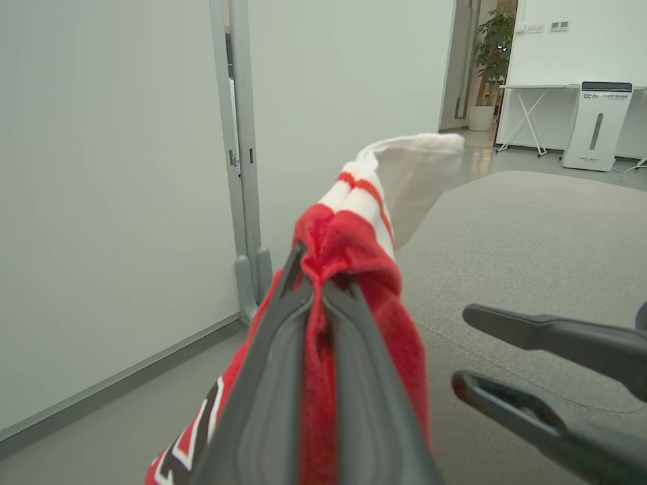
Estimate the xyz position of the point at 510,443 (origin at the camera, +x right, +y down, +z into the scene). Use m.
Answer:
(0.202, 0.218, 0.364)

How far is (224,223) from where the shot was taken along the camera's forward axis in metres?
0.758

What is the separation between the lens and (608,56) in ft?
9.348

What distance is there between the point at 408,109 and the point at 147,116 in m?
0.907

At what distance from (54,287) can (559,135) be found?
4.073 m

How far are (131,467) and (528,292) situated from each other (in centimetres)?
71.4

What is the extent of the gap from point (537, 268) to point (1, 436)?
0.947 m

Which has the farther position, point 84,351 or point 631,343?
point 84,351

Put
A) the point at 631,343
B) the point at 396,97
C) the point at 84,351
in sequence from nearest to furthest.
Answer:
the point at 631,343
the point at 84,351
the point at 396,97

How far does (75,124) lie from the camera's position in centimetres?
49.6

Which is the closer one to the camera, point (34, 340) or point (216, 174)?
point (34, 340)

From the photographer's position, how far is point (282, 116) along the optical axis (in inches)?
31.17

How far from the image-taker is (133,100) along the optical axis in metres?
0.550

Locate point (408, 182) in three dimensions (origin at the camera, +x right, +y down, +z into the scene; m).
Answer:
(0.029, -0.021, 0.115)

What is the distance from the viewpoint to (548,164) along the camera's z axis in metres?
3.111

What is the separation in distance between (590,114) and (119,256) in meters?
3.439

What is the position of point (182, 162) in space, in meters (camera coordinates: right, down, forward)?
(-0.281, -0.162, 0.646)

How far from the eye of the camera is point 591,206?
31.54 inches

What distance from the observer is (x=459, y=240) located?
60.7 cm

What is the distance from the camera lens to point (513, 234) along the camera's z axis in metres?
0.630

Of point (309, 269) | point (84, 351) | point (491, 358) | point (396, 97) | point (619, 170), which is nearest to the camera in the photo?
point (309, 269)

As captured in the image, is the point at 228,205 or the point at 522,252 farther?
the point at 228,205

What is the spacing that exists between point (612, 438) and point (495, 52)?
5403mm
